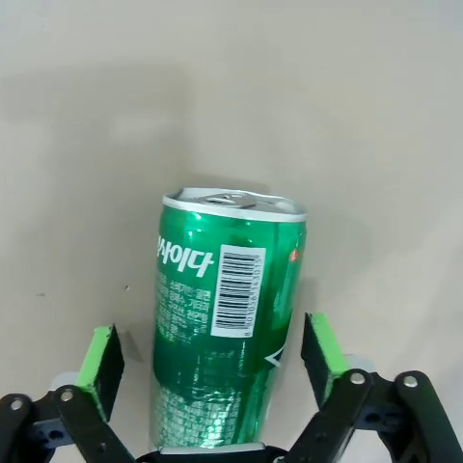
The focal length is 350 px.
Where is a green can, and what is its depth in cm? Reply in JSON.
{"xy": [231, 245], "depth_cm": 10.4}
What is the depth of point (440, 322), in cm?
18.1
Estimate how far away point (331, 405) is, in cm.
9.0
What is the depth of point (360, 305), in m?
0.167
